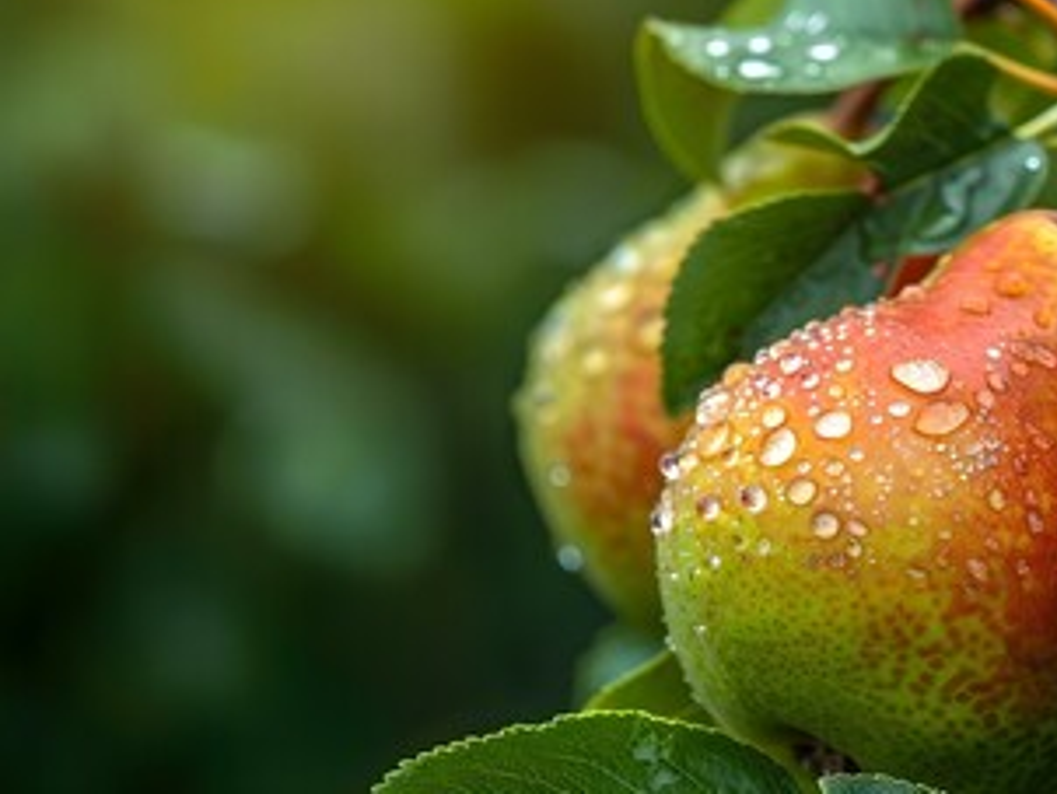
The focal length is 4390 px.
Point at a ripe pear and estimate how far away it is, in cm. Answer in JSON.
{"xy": [621, 383], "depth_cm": 69.9}
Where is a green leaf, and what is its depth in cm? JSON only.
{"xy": [848, 229], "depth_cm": 65.2}
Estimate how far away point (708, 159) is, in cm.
71.5
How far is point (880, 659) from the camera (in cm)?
56.4
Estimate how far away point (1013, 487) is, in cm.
56.5
